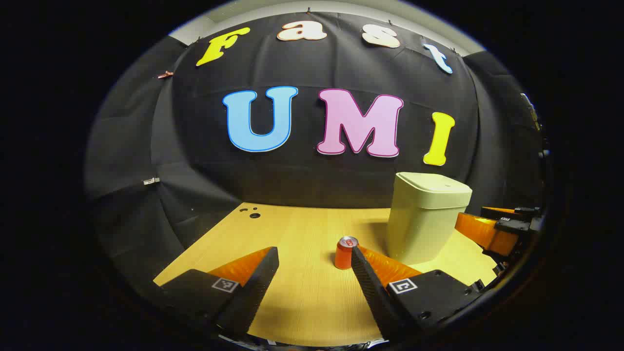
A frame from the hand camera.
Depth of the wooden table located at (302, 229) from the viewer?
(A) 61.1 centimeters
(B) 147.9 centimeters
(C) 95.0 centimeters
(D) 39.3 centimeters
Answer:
A
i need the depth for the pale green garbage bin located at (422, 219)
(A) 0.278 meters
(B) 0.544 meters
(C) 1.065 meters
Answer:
A
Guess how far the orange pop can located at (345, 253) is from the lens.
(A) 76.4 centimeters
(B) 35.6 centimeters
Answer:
B
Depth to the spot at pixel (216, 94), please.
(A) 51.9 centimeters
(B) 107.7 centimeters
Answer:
A
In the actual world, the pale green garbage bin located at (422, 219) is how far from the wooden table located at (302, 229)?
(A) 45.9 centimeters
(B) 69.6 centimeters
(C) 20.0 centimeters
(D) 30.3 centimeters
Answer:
A
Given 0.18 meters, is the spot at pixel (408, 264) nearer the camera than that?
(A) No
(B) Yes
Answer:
A
